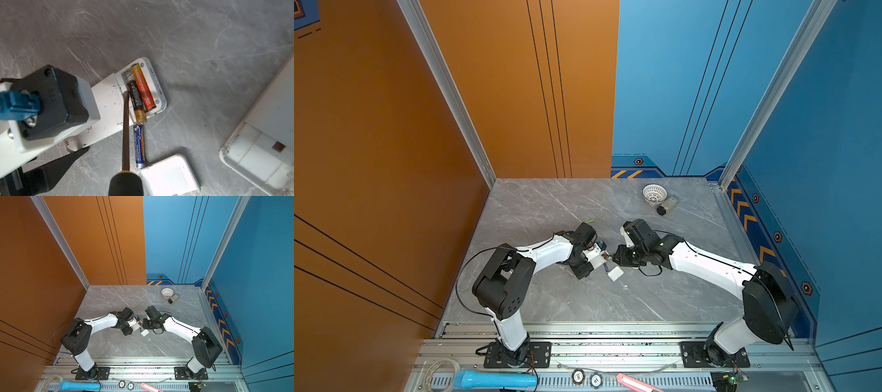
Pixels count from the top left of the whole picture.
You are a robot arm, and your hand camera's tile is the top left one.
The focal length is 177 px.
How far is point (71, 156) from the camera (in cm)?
18.9
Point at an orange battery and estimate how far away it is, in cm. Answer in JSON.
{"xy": [142, 86], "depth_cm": 17.5}
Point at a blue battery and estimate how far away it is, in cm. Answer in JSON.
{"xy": [139, 147], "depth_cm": 18.7}
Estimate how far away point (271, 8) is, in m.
0.137
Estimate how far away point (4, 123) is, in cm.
10.2
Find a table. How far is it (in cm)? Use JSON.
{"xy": [69, 18], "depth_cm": 23.3}
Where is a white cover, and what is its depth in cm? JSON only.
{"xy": [168, 178], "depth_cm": 17.9}
